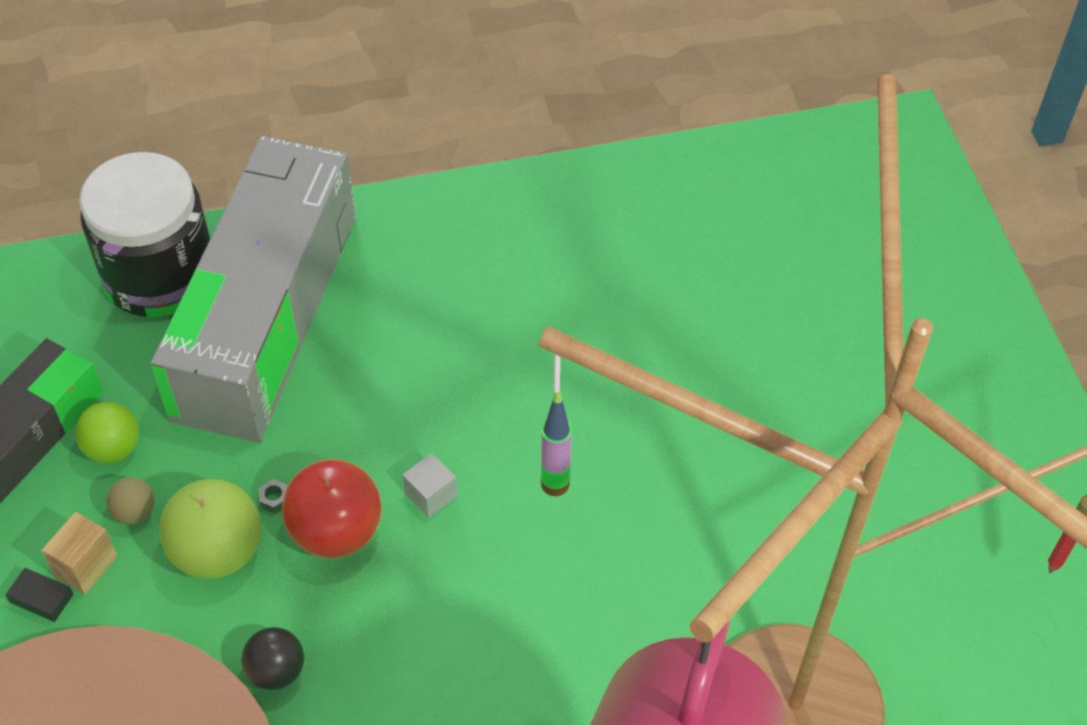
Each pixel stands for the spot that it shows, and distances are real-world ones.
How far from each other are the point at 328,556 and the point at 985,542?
447 millimetres

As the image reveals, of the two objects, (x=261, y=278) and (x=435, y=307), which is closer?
(x=261, y=278)

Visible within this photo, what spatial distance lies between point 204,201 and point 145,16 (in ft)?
1.35

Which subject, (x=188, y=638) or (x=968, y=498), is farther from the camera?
(x=188, y=638)

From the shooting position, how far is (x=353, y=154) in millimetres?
2431

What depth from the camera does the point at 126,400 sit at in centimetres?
117.7

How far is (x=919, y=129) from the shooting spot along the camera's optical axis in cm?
133.5

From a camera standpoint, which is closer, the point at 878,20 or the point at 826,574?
the point at 826,574

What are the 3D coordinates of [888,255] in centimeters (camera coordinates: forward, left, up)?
(76.3, -16.2, 5.0)

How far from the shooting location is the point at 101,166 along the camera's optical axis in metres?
1.18

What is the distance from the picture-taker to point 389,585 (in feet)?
3.59

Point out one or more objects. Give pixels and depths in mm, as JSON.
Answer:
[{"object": "nut", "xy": [268, 491], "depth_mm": 1128}, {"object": "ball", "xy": [107, 432], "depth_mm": 1115}]

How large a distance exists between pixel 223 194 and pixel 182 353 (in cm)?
131.7

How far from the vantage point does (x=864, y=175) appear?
4.285 feet

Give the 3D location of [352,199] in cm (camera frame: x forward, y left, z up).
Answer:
(125.5, 14.7, 12.6)

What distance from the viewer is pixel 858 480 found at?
0.80 m

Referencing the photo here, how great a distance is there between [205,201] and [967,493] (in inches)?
59.27

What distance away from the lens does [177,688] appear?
1.04m
